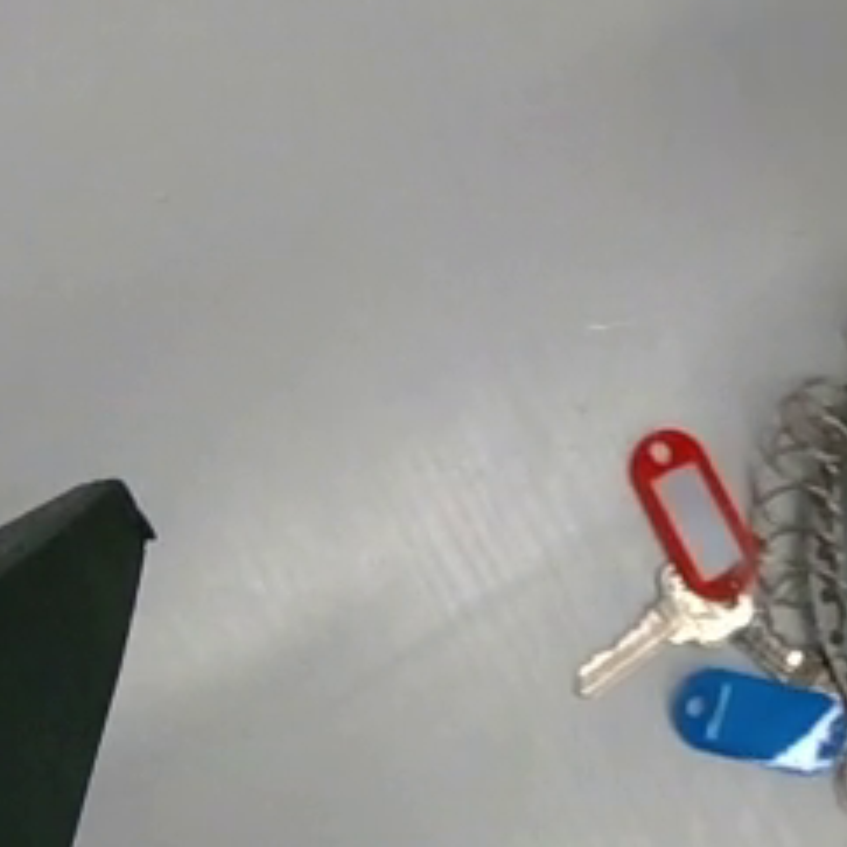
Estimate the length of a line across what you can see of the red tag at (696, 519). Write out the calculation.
True size ≈ 4.7 cm
Edges: (655, 436), (734, 596)
Size in pixels = sqrt((734 - 655)^2 + (596 - 436)^2) = 178 px
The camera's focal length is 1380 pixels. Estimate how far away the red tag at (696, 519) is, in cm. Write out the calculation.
Distance = focal length * true size / size in pixels = 1380 * 4.7 / 178 = 36.4 cm
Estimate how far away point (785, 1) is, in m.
0.41
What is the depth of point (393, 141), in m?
0.36
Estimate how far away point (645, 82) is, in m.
0.39
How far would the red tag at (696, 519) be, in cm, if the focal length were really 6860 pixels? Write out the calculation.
Distance = focal length * true size / size in pixels = 6860 * 4.7 / 178 = 181.1 cm
